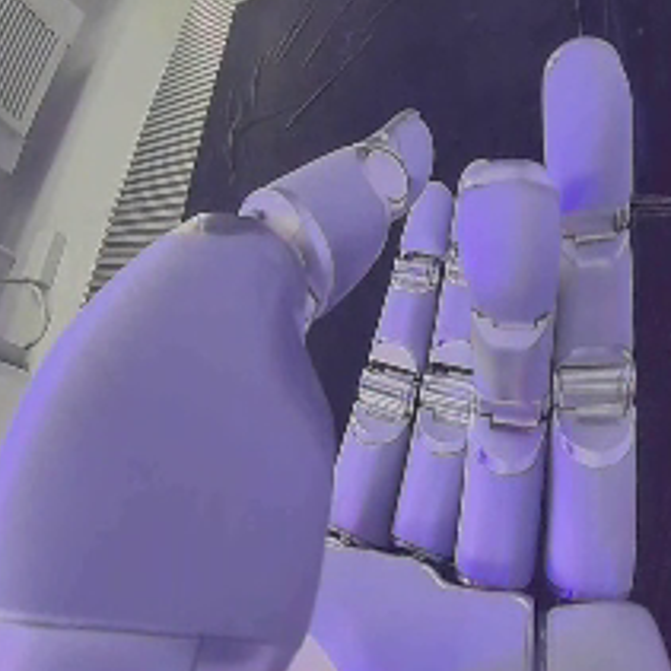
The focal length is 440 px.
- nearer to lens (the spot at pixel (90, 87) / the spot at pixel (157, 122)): the spot at pixel (157, 122)
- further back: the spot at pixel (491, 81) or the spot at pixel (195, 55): the spot at pixel (195, 55)
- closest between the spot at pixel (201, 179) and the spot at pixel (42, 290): the spot at pixel (201, 179)
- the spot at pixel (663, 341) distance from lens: 1.8 feet
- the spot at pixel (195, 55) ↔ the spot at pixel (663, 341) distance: 4.9 feet
